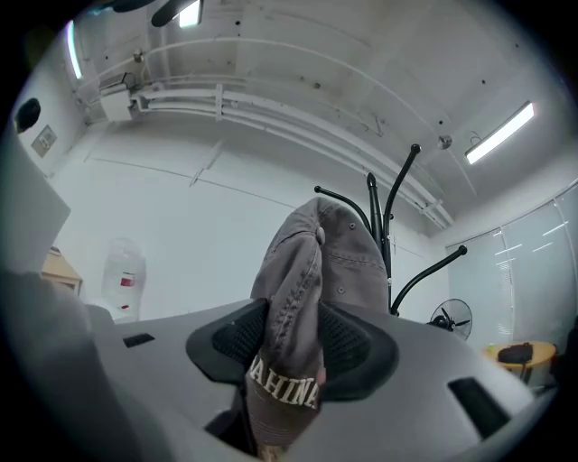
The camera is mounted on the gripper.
[request] Is it point (179, 164) or point (394, 305) that's closer to the camera?
[reply] Point (394, 305).
[request] Depth of point (282, 114) from the viewer in meters?
[reply] 1.057 metres.
[request] Does point (335, 138) or point (269, 133) sit farther from the camera?
[reply] Point (269, 133).
[request] I'm checking: point (383, 120) further than 3 metres from the camera? Yes or no?
[reply] No.
